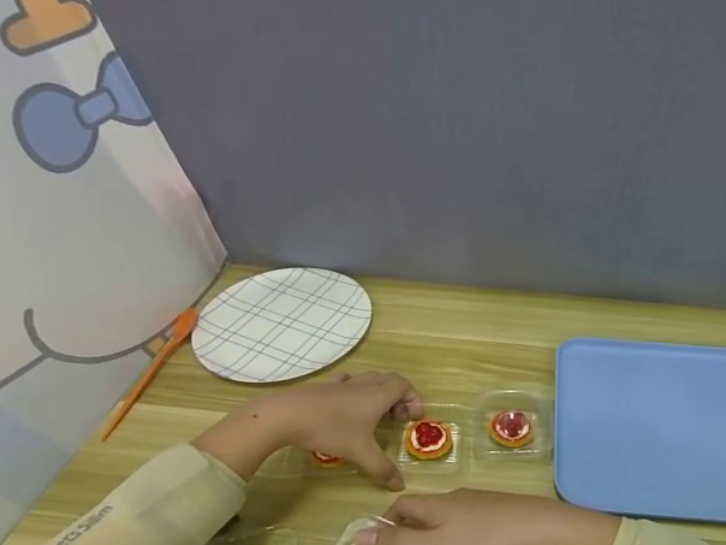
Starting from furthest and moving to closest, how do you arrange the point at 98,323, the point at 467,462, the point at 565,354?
the point at 98,323 → the point at 565,354 → the point at 467,462

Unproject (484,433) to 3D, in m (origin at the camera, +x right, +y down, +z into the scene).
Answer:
(0.117, 0.175, 0.519)

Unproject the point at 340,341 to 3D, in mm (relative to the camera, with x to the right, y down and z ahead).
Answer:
(-24, 88, 653)

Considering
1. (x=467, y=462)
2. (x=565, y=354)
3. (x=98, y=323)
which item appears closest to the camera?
(x=467, y=462)

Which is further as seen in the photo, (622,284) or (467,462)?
(622,284)

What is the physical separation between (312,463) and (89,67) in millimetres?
436

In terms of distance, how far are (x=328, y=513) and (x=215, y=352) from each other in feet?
0.83

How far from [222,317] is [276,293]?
0.223 ft

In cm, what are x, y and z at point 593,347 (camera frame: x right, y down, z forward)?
(25.7, 9.5, 57.3)

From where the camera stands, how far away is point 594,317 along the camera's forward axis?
0.61 m

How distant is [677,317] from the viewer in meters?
0.59

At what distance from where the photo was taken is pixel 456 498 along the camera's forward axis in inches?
15.99

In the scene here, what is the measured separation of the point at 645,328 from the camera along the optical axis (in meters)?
0.58

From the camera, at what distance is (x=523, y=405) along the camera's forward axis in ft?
1.74

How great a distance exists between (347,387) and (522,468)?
18.5 cm

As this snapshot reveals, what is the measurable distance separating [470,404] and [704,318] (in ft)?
1.03

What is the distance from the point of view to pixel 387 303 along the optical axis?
0.69 metres

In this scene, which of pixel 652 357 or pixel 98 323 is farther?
pixel 98 323

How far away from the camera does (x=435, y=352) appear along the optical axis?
61.2 cm

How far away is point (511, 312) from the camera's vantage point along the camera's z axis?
0.64 m

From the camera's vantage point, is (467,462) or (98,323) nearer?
(467,462)

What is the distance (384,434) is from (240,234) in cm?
35.5

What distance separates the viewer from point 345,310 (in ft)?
2.27
